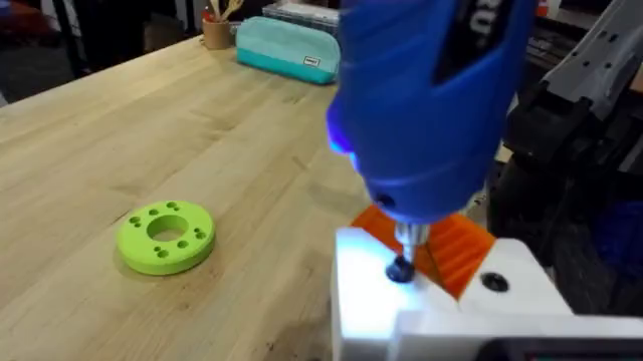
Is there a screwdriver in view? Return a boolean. true
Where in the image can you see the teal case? <286, 49>
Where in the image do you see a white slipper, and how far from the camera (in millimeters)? not in frame
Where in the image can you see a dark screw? <401, 270>
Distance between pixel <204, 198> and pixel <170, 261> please 104 mm
